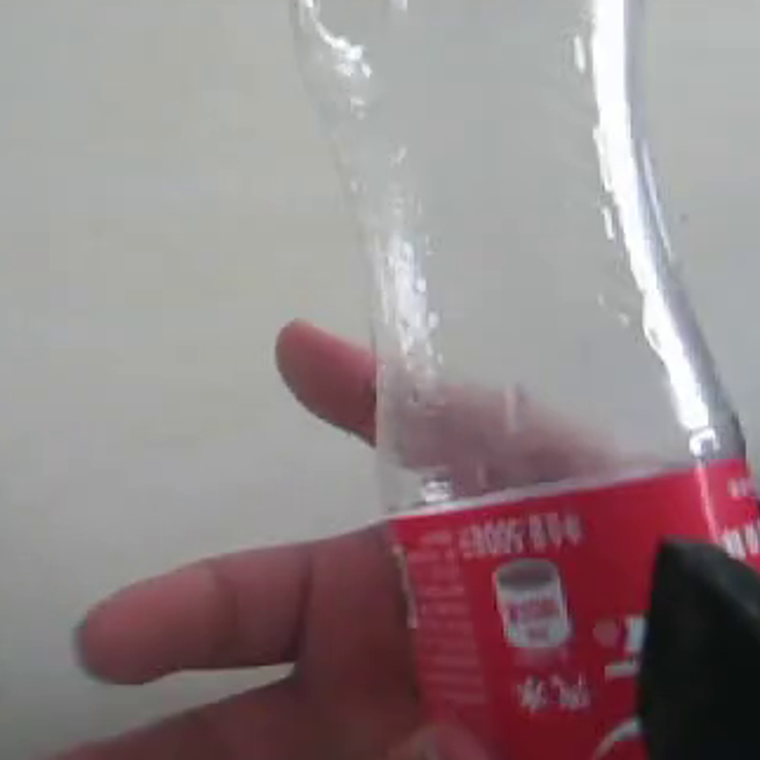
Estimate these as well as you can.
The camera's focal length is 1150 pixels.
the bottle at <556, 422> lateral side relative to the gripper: right
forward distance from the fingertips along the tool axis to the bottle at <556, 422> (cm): 4.4
